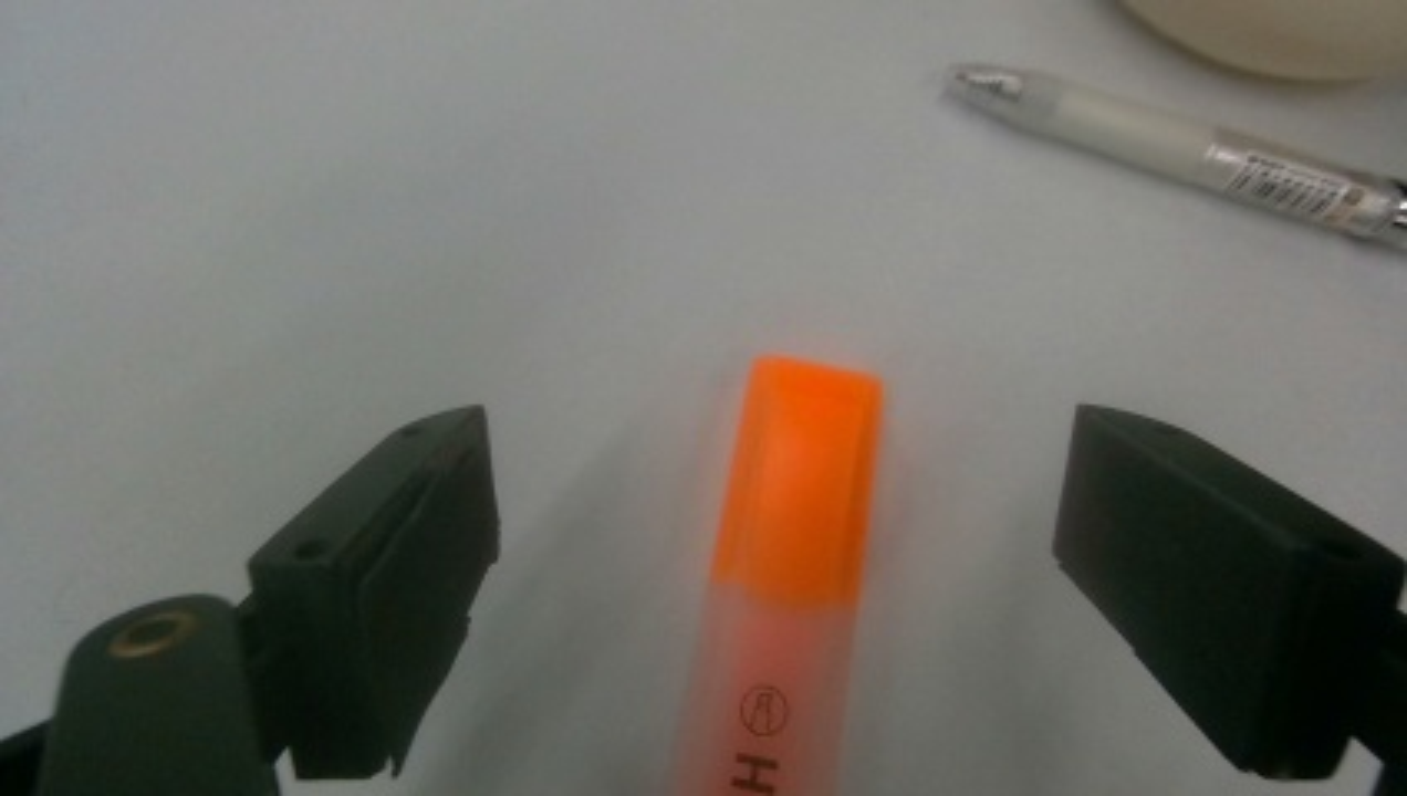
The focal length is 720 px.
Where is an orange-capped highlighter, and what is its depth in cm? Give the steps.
Position in the image: (764, 714)
Edges: (713, 574), (858, 593)
Size in pixels = sqrt((858 - 713)^2 + (593 - 574)^2) = 146 px
Physical size ≈ 2.4 cm
Depth = focal length * physical size / size in pixels = 720 * 2.4 / 146 = 11.8 cm
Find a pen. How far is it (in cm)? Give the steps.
Position in the image: (1179, 147)
Edges: (1172, 178), (1189, 121)
Size in pixels = sqrt((1189 - 1172)^2 + (178 - 121)^2) = 59 px
Physical size ≈ 1.1 cm
Depth = focal length * physical size / size in pixels = 720 * 1.1 / 59 = 13.4 cm
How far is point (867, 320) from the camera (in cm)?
14.2
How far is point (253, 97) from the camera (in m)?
0.15
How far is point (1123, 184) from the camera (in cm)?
15.3
